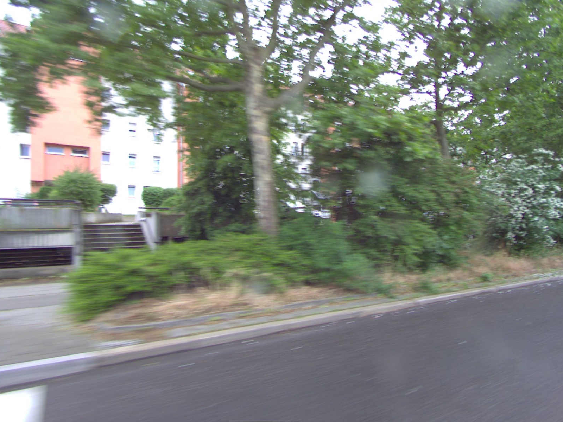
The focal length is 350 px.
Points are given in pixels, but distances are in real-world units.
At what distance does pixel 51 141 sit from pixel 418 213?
2803cm

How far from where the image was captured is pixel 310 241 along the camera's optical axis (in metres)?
6.94

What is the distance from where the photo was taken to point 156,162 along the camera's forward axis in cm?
3127

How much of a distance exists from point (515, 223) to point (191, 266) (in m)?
9.55

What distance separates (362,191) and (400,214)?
206cm

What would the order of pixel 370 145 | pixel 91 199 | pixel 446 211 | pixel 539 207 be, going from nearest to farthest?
1. pixel 370 145
2. pixel 446 211
3. pixel 539 207
4. pixel 91 199

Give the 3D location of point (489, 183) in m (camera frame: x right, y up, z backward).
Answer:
(6.47, 0.83, -11.18)

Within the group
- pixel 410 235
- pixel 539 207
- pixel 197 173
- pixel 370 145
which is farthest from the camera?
pixel 197 173

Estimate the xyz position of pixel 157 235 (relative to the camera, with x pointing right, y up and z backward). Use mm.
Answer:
(-5018, -956, -13709)

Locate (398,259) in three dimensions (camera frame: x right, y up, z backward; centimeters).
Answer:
(245, -99, -745)

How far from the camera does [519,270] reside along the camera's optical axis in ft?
31.0

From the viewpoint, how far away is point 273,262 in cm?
608

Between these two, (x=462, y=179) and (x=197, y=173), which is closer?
(x=462, y=179)

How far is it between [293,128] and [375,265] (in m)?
3.45

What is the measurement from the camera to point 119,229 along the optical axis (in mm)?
14872

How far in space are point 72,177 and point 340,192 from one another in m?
15.7

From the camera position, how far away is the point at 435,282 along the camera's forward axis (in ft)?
24.7

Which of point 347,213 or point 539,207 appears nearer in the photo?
point 347,213

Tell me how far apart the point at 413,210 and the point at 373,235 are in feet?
3.25

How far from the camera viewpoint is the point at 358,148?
6.78 metres

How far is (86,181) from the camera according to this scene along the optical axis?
1766 centimetres

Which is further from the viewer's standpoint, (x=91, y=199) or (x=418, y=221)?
(x=91, y=199)

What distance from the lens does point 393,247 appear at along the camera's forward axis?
836cm
